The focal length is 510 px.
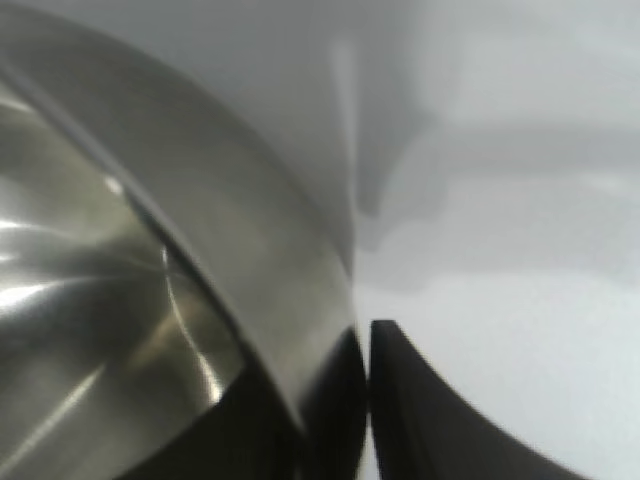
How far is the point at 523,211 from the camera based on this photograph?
111 millimetres

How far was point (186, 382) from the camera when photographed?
174 mm

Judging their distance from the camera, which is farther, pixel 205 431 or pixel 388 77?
pixel 388 77

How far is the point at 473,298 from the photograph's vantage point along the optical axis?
121 mm

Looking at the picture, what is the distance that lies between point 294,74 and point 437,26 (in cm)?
3.3

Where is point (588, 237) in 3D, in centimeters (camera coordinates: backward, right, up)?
(-10.8, 5.6, -0.2)

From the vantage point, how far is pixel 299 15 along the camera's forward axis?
0.11 metres

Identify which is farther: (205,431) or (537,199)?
(537,199)

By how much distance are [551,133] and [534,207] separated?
16 millimetres

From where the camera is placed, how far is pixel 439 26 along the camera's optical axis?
0.10 metres

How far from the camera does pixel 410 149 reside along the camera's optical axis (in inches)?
4.51

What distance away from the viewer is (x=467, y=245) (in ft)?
0.39

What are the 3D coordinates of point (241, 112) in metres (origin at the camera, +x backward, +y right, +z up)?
(-0.126, -0.020, 0.029)

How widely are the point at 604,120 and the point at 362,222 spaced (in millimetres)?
54

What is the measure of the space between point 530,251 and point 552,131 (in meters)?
0.03

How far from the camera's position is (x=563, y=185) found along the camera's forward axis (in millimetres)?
107

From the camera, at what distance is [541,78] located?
10.2 centimetres

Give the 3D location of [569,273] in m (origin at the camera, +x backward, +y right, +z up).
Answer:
(-0.112, 0.054, -0.010)

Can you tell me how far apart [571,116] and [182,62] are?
89 mm

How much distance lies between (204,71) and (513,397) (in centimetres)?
11.0

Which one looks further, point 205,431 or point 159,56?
point 159,56
